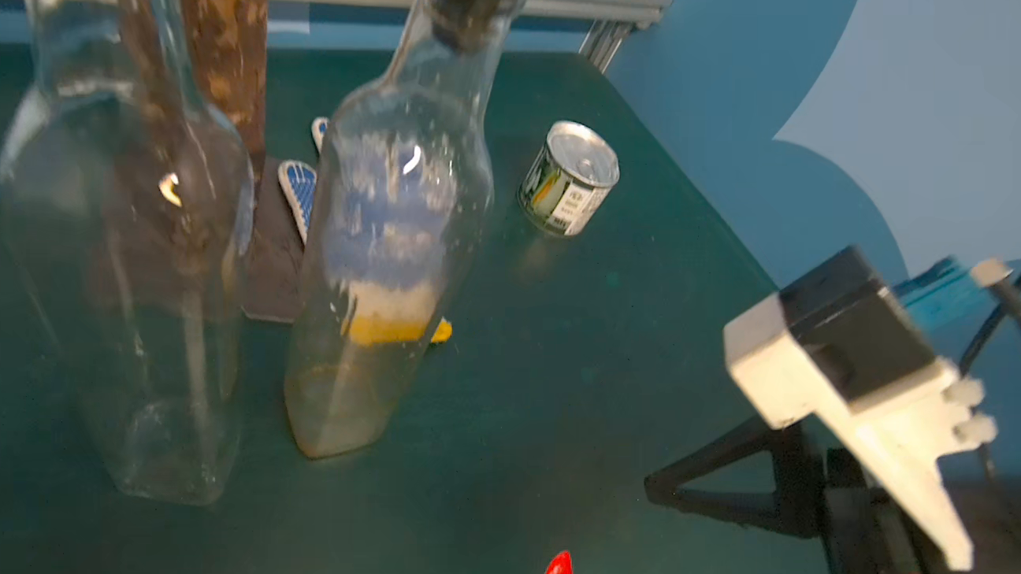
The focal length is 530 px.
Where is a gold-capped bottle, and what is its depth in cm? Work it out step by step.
Pixel: (399, 249)
Opposite edges: (326, 120), (490, 162)
Size in pixels = √((490 − 326)² + (162 − 120)²) = 169 px
Real size ≈ 5.6 cm
Depth = focal length × real size ÷ size in pixels = 530 × 5.6 ÷ 169 = 17.6 cm
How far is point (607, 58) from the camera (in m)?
0.699
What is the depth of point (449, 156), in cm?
16.9
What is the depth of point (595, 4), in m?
0.596
